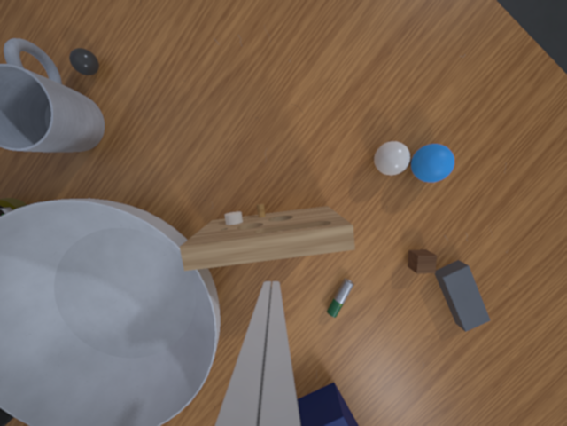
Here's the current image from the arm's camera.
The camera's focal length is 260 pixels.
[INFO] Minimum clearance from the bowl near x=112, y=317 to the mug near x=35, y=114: 47 mm
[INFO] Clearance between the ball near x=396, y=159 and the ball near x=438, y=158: 6 mm
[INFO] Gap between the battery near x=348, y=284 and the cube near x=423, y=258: 73 mm
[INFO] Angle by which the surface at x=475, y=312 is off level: 0 deg
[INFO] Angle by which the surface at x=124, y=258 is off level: 0 deg
